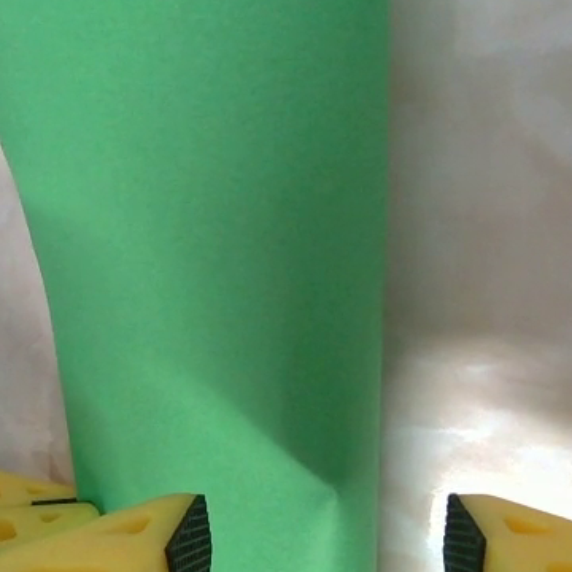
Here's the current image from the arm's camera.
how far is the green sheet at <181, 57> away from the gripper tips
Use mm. Approx. 81 millimeters.
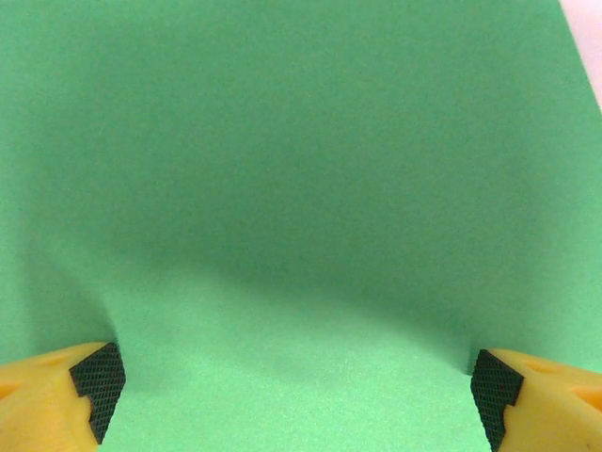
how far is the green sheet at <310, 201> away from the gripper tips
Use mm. Approx. 42 millimeters.
